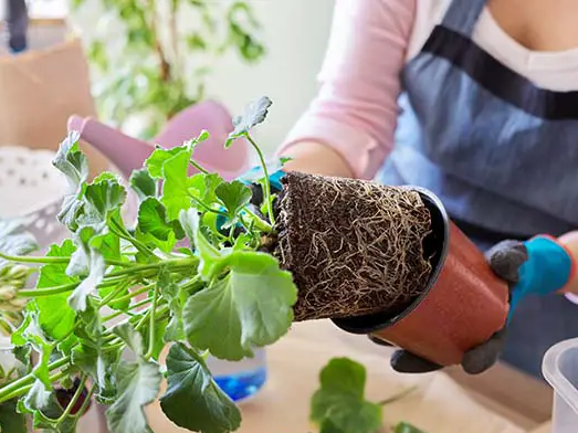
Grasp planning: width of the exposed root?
Around 0.111 metres, I'd say.
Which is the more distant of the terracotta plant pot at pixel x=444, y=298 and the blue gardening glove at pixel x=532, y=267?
The blue gardening glove is the farther one.
